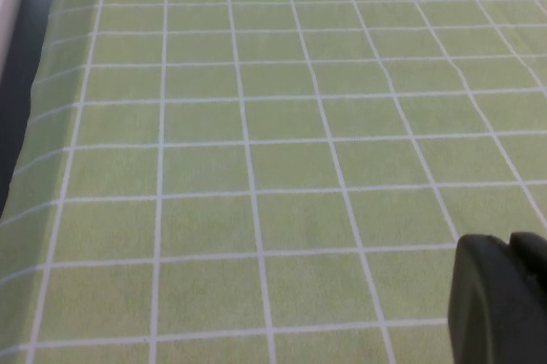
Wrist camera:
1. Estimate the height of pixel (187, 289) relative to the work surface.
Measured up from the work surface, pixel (187, 289) is at 0 millimetres.
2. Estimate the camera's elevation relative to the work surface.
The camera is 240 millimetres above the work surface.
